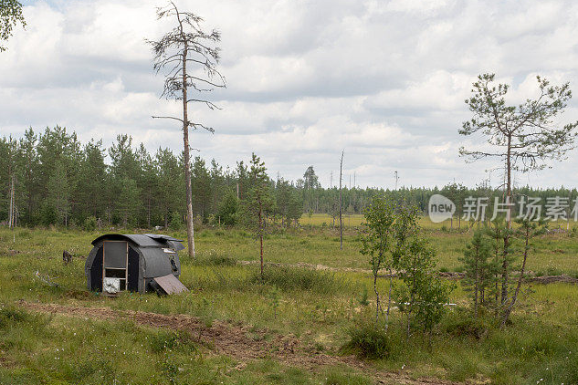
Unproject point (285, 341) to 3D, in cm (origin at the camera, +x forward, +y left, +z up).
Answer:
(1149, 10, -383)

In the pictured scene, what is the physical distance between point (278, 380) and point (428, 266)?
4.81m

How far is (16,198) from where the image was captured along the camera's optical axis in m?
64.2

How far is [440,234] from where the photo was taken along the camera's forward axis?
62.6m

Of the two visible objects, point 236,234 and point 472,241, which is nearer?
point 472,241

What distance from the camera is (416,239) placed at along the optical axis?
1130cm

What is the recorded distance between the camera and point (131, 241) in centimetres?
1726

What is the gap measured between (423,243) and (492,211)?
2.68 meters

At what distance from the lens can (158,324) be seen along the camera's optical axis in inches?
480

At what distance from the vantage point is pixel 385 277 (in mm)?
23711

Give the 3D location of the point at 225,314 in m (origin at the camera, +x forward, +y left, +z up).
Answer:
(13.79, 1.98, -3.77)

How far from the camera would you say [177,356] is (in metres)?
9.54

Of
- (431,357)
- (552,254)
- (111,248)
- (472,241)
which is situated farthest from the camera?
(552,254)

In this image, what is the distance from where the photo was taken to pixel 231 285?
18556 millimetres

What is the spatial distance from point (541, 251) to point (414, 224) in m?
35.1

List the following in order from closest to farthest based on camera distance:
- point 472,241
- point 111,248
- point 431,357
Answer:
point 431,357 → point 472,241 → point 111,248

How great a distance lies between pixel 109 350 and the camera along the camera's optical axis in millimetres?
9475

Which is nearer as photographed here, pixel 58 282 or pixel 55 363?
pixel 55 363

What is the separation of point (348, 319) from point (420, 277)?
3232 millimetres

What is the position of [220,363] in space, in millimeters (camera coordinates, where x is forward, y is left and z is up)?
(9560, 1477, -3689)

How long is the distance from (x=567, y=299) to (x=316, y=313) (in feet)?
32.8

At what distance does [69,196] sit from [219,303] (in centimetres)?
6281

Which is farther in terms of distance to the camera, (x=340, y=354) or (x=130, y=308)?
(x=130, y=308)
